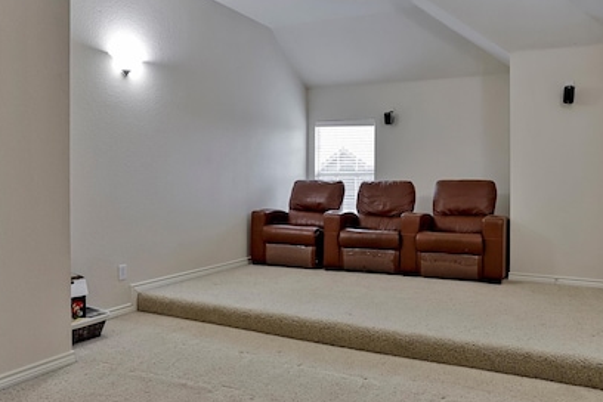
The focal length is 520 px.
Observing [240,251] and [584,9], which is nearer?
[584,9]

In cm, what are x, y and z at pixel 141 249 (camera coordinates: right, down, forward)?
(-128, 38, 427)

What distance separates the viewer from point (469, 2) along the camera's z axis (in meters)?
4.18

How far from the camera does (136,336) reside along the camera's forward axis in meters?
3.58

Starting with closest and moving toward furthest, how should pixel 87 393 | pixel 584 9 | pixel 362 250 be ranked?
pixel 87 393 < pixel 584 9 < pixel 362 250

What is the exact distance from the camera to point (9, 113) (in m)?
2.74

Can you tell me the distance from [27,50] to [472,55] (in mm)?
4325

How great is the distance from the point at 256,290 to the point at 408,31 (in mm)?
3110

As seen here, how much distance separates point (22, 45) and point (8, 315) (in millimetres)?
1401

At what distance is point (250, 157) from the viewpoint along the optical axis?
220 inches

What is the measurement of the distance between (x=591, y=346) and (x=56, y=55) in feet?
11.1

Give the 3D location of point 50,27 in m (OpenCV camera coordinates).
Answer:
(-1.38, -0.96, 2.93)

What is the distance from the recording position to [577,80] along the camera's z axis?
438 cm

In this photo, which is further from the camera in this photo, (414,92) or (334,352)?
(414,92)

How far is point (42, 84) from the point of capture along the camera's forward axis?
289cm

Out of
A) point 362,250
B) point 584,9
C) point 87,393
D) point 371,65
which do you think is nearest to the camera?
point 87,393

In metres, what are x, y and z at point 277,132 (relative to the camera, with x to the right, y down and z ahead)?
(-0.28, -0.81, 6.07)

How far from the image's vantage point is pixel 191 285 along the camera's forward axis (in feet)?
14.6

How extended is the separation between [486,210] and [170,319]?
3.01m

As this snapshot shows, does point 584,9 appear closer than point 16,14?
No

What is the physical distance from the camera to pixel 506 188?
556 centimetres

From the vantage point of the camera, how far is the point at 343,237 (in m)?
5.11

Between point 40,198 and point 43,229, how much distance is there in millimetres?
170
